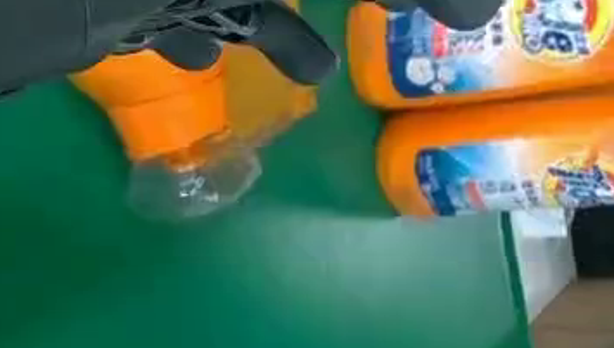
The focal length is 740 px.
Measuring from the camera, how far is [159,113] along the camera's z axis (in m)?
0.316

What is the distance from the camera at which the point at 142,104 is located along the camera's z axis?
312mm

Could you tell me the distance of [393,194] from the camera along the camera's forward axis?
55.8 centimetres

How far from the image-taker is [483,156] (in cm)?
51.2

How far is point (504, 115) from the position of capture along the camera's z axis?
51.2 cm

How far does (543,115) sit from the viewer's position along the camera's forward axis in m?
0.498

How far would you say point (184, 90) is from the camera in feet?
1.044

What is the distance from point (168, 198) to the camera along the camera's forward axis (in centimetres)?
32.9
